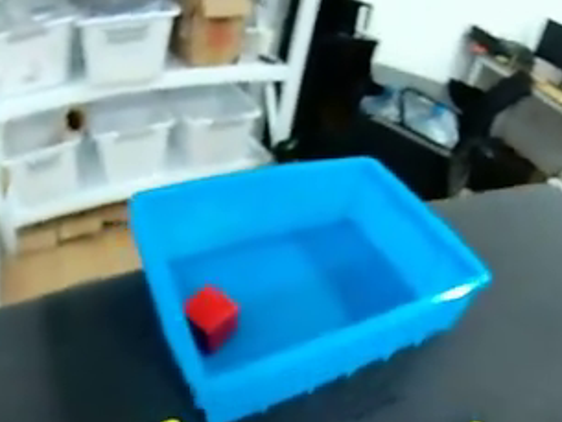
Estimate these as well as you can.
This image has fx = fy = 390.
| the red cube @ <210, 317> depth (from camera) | 24 cm |
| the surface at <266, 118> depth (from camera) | 169 cm |
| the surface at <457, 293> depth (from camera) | 24 cm |
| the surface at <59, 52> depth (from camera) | 100 cm |
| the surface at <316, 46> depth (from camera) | 146 cm |
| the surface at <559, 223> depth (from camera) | 51 cm |
